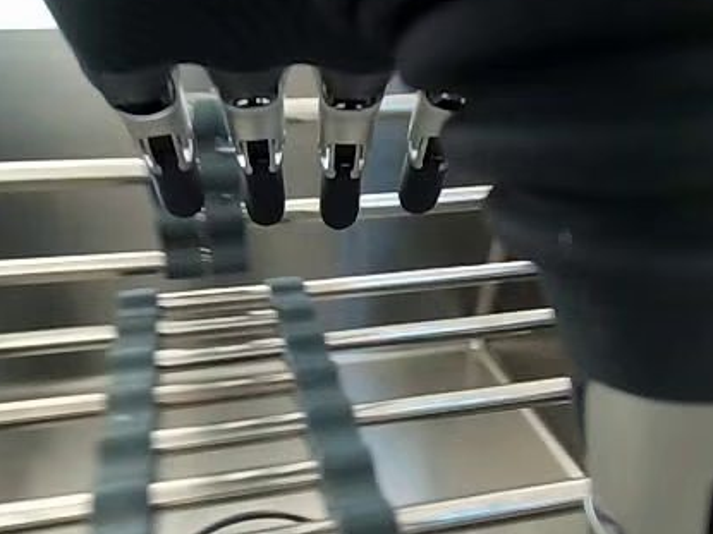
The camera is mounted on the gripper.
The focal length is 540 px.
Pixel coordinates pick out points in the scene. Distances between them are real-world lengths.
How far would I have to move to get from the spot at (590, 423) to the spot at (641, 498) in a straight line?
Close to 12 mm.

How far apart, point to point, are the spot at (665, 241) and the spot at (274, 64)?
Close to 61 mm.

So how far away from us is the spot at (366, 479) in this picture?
114 mm or so.

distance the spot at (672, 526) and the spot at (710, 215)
It comes to 45 mm.

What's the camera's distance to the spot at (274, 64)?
Its depth is about 86 mm.

